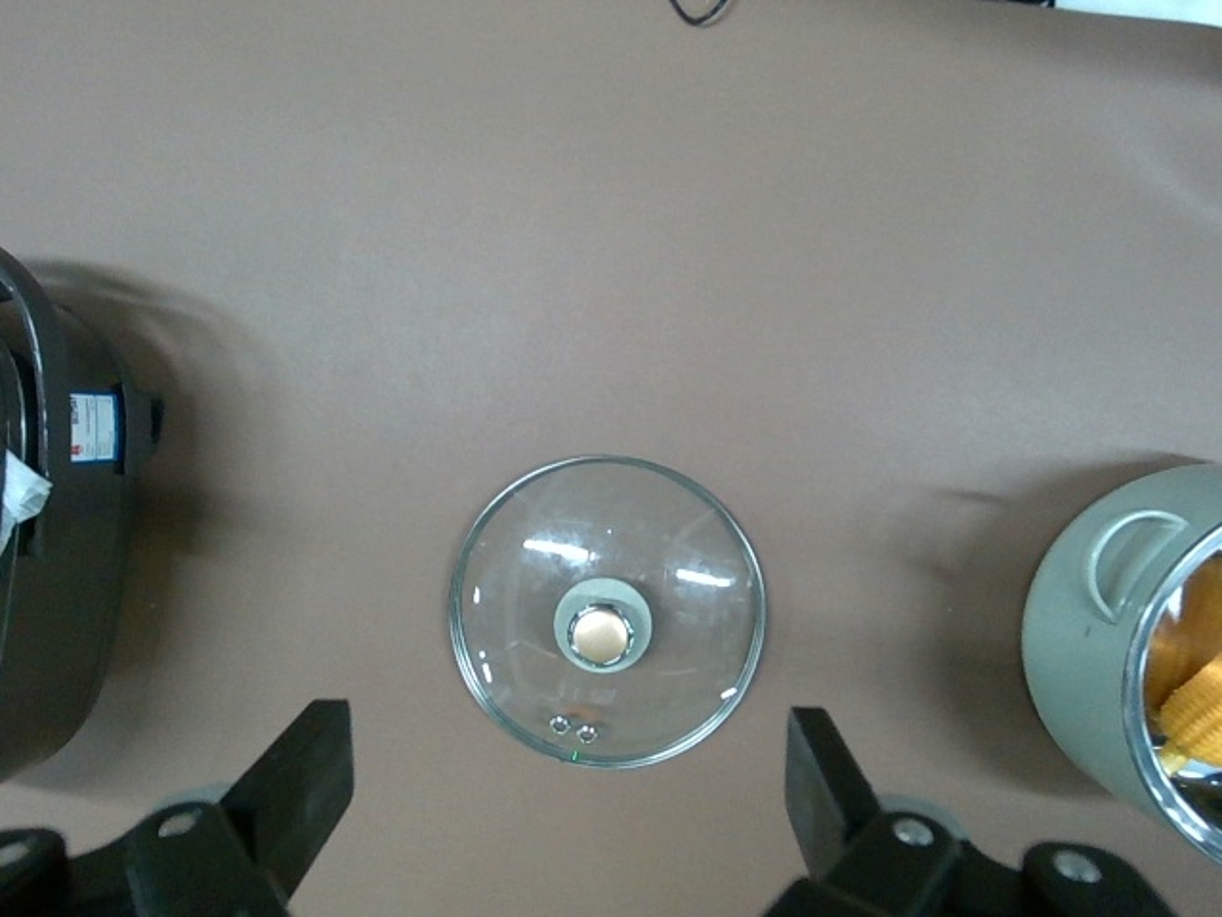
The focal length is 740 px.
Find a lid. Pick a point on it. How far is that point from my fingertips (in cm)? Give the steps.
Where the fingertips would meet: at (570, 746), depth ≈ 16.4 cm
Lid: at (608, 587), depth ≈ 53.4 cm
Forward = object depth - fingertip depth = 53.4 - 16.4 = 37.0 cm
Right of the fingertips ≈ 0.4 cm
Down from the fingertips ≈ 2.5 cm
Straight-line distance = √(forward² + right² + down²) = √(37.0² + 0.4² + 2.5²) = 37.1 cm
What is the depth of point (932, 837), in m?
0.10
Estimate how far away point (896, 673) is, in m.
0.56
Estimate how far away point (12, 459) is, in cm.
42.3
